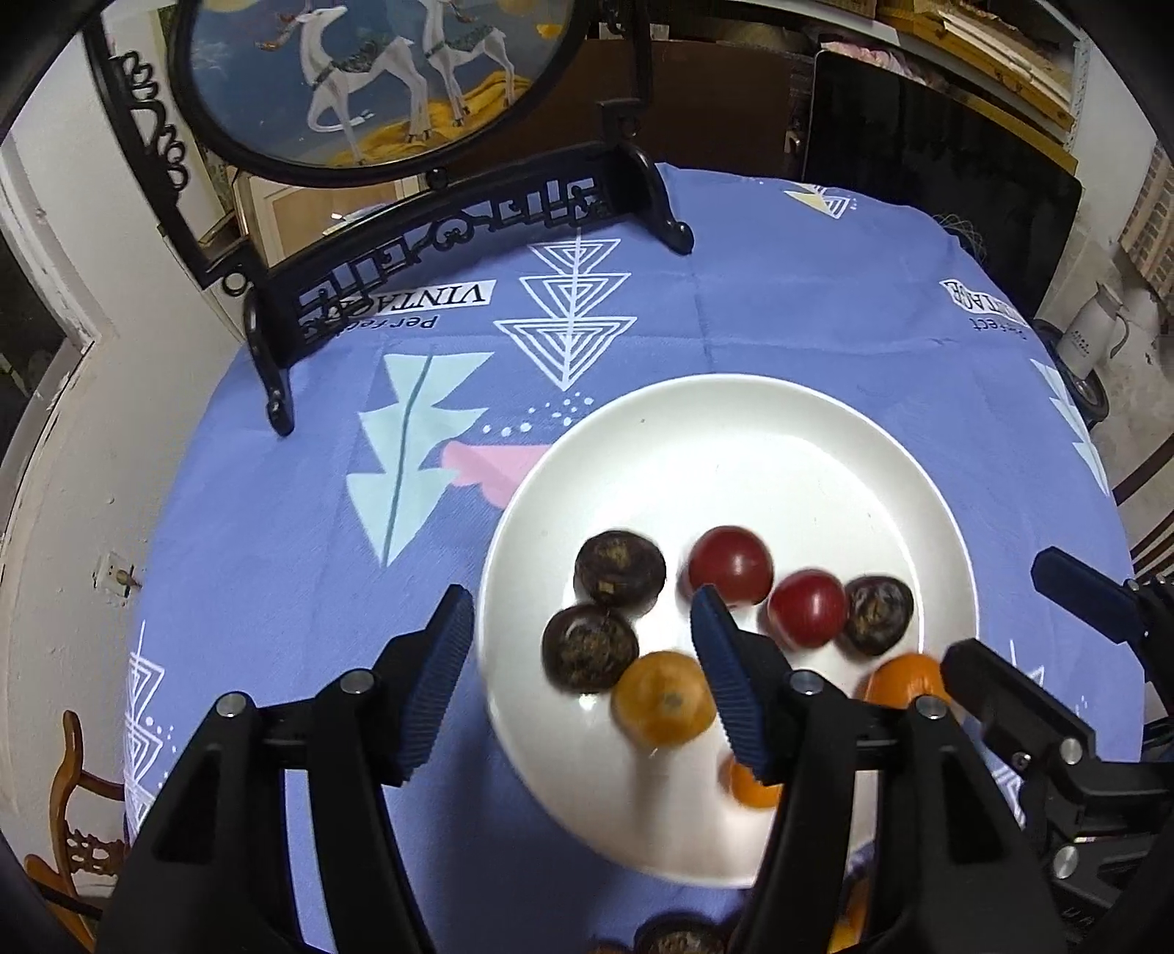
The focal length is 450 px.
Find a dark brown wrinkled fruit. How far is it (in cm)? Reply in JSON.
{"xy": [621, 571], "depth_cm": 19.5}
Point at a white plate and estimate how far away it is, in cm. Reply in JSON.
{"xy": [679, 459], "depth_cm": 24.3}
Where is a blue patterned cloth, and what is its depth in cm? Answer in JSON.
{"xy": [307, 548], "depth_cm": 24.5}
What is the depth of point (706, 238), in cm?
37.4
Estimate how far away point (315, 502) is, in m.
0.262
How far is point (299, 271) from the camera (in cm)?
27.3
